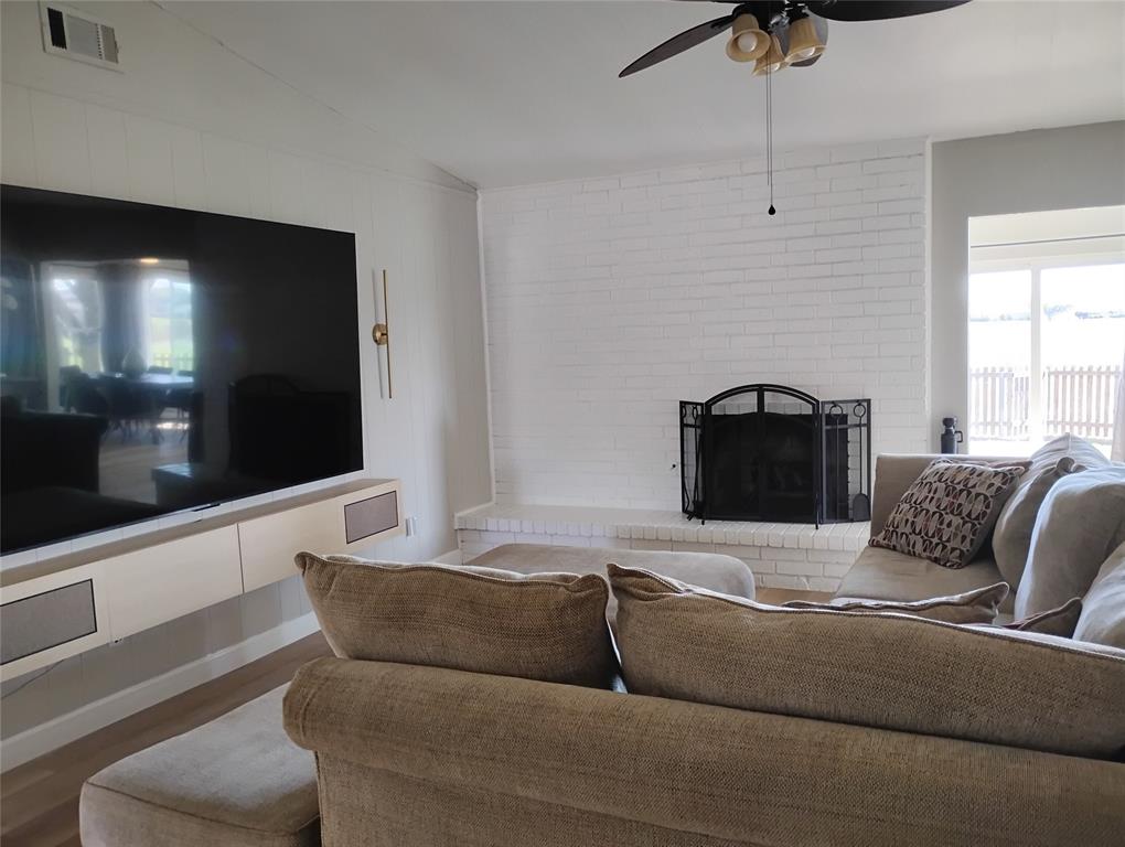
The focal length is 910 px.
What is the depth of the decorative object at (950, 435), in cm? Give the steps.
Edges: (953, 416), (950, 454)
True span ≈ 19.7 cm
Span in pixels = √((953 − 950)² + (454 − 416)²) = 38 px
Distance = focal length × true span / span in pixels = 910 × 19.7 / 38 = 471.8 cm
